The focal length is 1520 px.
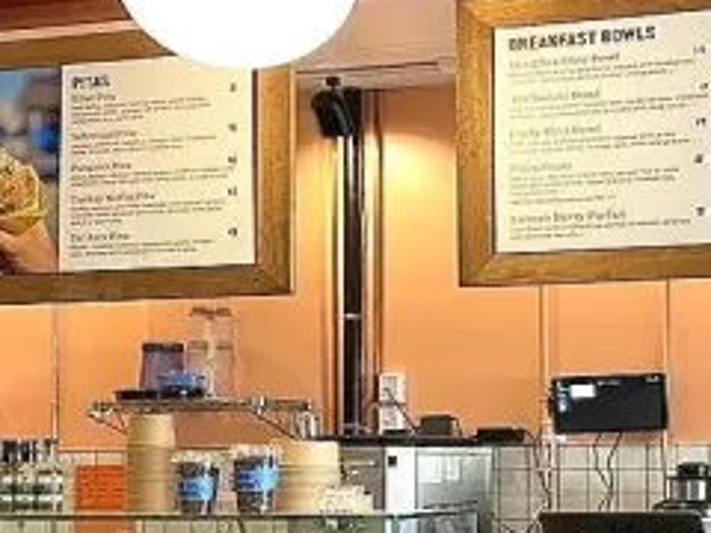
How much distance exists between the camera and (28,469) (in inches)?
254

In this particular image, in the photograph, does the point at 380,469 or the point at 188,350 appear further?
the point at 188,350

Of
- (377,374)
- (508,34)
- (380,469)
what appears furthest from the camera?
(377,374)

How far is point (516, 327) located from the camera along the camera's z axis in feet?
20.4

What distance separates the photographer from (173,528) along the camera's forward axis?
292cm

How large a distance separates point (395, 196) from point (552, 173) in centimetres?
334

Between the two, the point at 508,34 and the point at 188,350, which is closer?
the point at 508,34

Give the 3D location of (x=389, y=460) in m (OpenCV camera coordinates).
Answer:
(0.12, 0.66, 5.15)

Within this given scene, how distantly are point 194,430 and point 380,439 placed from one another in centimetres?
134

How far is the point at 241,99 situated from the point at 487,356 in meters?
3.06

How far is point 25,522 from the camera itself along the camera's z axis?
291 cm

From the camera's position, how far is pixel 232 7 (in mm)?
2750

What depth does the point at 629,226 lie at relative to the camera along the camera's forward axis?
3031mm

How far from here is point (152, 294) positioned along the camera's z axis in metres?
3.39

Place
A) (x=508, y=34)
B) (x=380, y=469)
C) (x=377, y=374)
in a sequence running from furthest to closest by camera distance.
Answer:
(x=377, y=374) → (x=380, y=469) → (x=508, y=34)

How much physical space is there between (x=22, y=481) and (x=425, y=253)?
1842 mm

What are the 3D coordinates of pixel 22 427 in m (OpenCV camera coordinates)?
(-1.46, 0.73, 7.02)

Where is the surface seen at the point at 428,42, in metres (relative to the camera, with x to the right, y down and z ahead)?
(0.28, -0.84, 5.83)

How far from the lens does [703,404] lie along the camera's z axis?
5881 millimetres

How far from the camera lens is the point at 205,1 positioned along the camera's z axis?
2750mm

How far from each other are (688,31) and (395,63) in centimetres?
319

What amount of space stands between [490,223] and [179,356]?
11.8 feet
